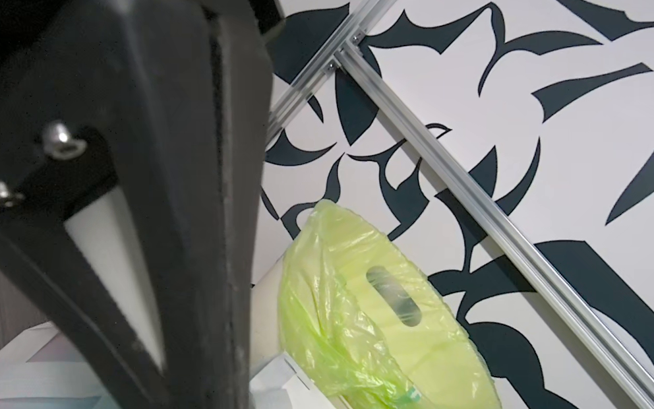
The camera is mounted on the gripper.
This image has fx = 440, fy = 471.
[request] Does the surface at <479, 295> lie farther from the camera than the surface at <275, 376>? True or false?
[reply] true
[request] Length of the straight line joining the surface at <479, 295> and the surface at <641, 202>? A rough figure will do. Spell it out.
[reply] twenty centimetres
[request] Checking: how far is the surface at <196, 392> from my camera right now? A rough figure will do. Spell it out.
[reply] eight centimetres
[request] how far is the surface at <564, 322> from the surface at <471, 161> in real life
A rough figure will do. Spell it out.
[reply] twenty-three centimetres
[request] What distance separates the surface at <471, 161> from the camera? A rough figure will do. Spell it out.
[reply] seventy-two centimetres
[request] Checking: how far is the surface at <641, 202> from my camera right now? A rough figure will do. Spell it out.
[reply] sixty-one centimetres
[request] how far is the surface at <275, 376> from the surface at <196, 392> in real life
A rough figure will do. Spell it out.
[reply] twenty-four centimetres
[request] Depth reading at the surface at <507, 198>? A rough figure will do. Spell it out.
[reply] sixty-eight centimetres
